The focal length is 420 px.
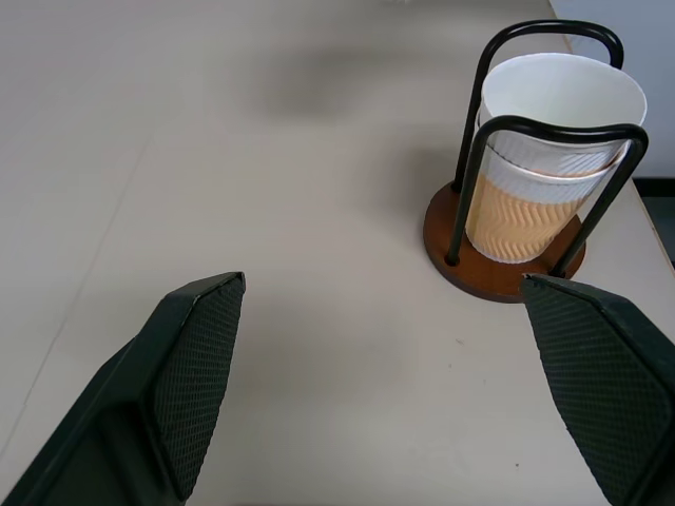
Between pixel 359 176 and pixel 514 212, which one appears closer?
pixel 514 212

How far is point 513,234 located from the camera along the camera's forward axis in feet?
0.831

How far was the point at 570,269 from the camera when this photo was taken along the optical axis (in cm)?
27.3

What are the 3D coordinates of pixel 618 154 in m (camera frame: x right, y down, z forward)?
(0.137, -0.049, 0.200)

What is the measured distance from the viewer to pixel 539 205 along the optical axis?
22.8cm

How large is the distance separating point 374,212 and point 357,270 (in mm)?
53

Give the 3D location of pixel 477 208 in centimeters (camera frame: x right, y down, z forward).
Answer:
(8.6, -2.9, 25.8)

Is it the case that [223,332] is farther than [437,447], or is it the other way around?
[437,447]

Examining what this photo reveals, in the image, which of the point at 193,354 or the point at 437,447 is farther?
the point at 437,447

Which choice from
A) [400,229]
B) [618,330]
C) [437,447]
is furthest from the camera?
[400,229]

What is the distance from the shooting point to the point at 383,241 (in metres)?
0.304

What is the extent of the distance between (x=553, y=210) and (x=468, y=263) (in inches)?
2.58

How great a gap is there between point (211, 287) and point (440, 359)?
202mm

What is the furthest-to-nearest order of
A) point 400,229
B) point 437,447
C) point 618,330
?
point 400,229 > point 437,447 > point 618,330

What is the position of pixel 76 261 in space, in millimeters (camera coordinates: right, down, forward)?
(-205, 6, 322)

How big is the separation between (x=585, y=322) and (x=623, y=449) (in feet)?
0.072

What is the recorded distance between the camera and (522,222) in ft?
0.796

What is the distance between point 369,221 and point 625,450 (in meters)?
0.255

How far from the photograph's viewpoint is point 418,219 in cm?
31.1

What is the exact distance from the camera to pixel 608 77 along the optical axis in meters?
0.222

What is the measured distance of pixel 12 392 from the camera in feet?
0.885

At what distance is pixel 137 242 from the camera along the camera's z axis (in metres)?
0.326

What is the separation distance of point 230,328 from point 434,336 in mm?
194
